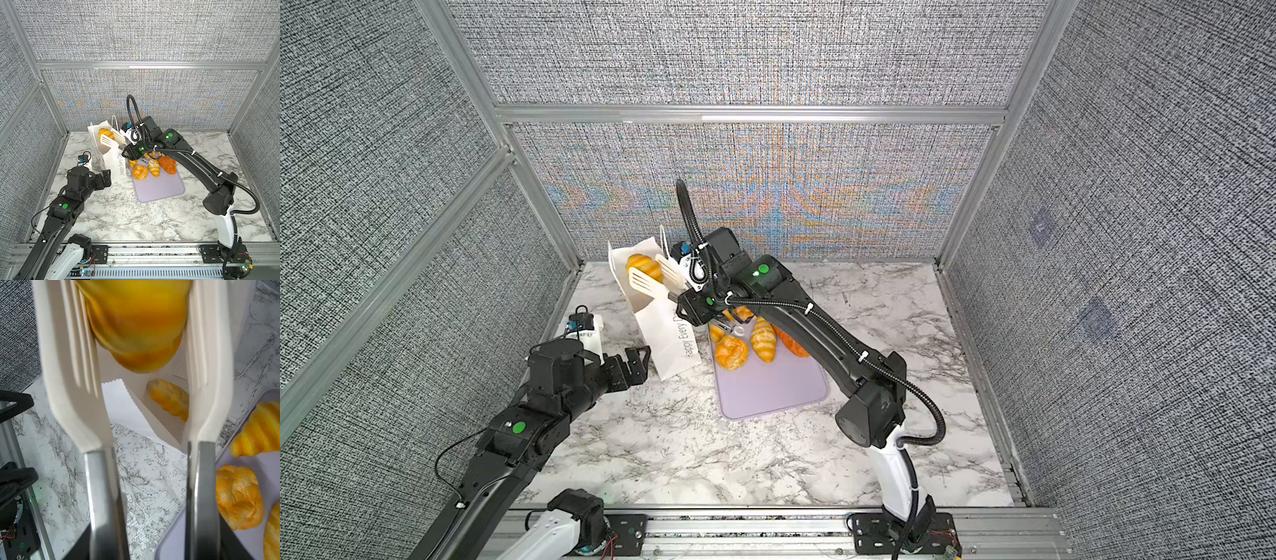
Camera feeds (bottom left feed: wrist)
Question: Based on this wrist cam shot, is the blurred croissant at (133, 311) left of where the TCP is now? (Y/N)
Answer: Y

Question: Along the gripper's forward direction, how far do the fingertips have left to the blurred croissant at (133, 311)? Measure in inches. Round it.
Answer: About 1 in

